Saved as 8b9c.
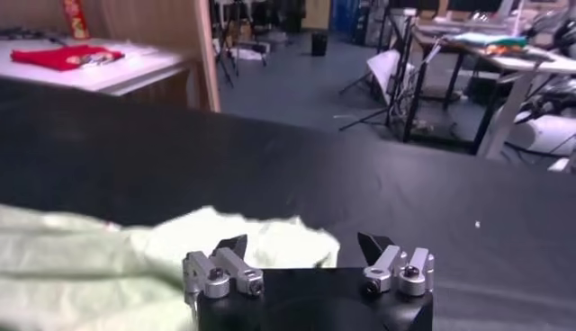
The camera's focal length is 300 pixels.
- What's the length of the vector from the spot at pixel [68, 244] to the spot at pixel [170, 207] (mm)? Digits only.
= 126
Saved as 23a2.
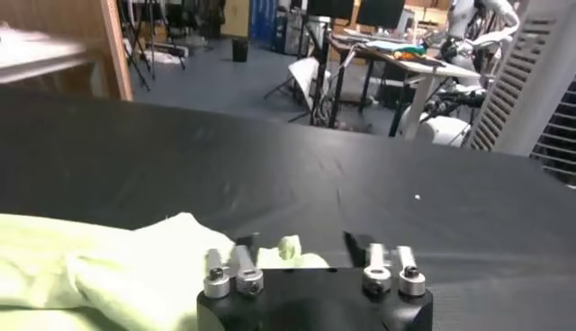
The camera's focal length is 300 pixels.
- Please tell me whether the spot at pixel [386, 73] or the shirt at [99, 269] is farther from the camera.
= spot at pixel [386, 73]
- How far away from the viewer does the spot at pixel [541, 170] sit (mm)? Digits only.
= 503
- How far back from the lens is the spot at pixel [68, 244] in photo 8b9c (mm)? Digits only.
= 267
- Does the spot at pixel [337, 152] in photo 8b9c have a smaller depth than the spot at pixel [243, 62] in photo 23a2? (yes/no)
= yes
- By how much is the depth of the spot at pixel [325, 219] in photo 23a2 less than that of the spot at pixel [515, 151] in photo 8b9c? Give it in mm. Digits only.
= 1952
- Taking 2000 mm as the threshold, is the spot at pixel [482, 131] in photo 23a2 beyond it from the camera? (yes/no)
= no
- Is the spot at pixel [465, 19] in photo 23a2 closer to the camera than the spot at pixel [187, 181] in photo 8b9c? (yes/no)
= no
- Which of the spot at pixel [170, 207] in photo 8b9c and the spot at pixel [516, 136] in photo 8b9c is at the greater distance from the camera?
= spot at pixel [516, 136] in photo 8b9c
